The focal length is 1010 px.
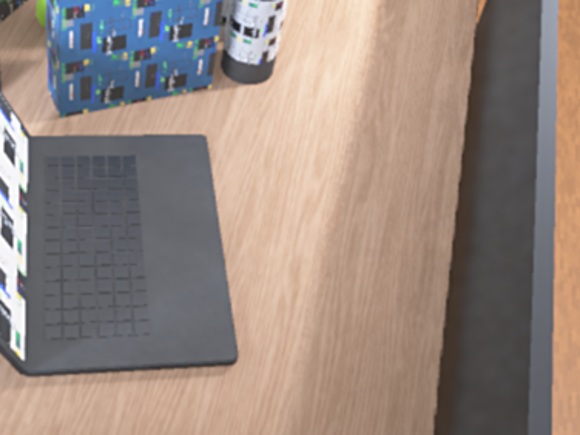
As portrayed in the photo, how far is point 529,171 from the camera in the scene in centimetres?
107.8

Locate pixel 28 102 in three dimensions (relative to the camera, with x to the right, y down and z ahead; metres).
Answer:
(-0.344, -0.151, 1.319)

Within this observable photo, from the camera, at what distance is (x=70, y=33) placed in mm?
1204

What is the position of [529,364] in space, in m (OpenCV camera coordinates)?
(0.209, 0.128, 0.897)

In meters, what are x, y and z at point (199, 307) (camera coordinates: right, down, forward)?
(-0.102, 0.101, 1.148)

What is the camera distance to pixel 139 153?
127.8 centimetres

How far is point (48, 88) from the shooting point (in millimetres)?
1335

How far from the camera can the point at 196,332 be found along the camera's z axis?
1127 millimetres

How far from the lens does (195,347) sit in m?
1.115

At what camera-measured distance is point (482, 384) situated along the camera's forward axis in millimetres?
1063

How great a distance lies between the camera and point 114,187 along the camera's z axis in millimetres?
1236

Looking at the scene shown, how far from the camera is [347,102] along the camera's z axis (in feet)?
4.641
